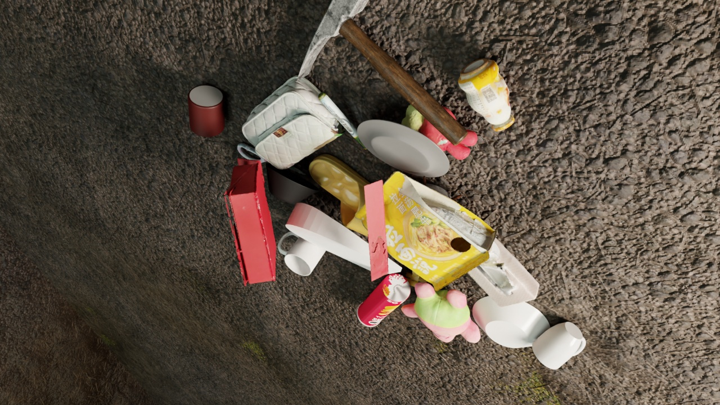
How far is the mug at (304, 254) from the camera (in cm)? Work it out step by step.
Endpoints: (277, 242), (317, 263)
True span ≈ 11.1 cm
Span in the image = √((317 - 277)² + (263 - 242)²) = 45 px
Focal length ≈ 520 px
Depth = focal length · true span / span in the image = 520 · 11.1 / 45 = 128.3 cm
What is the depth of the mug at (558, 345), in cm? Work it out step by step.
Endpoints: (538, 360), (580, 329)
True span ≈ 10.9 cm
Span in the image = √((580 - 538)² + (360 - 329)²) = 52 px
Depth = focal length · true span / span in the image = 520 · 10.9 / 52 = 109.0 cm
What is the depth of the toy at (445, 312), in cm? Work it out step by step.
Endpoints: (416, 295), (480, 333)
True span ≈ 17.3 cm
Span in the image = √((480 - 416)² + (333 - 295)²) = 74 px
Depth = focal length · true span / span in the image = 520 · 17.3 / 74 = 121.6 cm
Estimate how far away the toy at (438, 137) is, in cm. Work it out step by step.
Endpoints: (406, 108), (470, 150)
True span ≈ 13.0 cm
Span in the image = √((470 - 406)² + (150 - 108)²) = 77 px
Depth = focal length · true span / span in the image = 520 · 13.0 / 77 = 87.8 cm
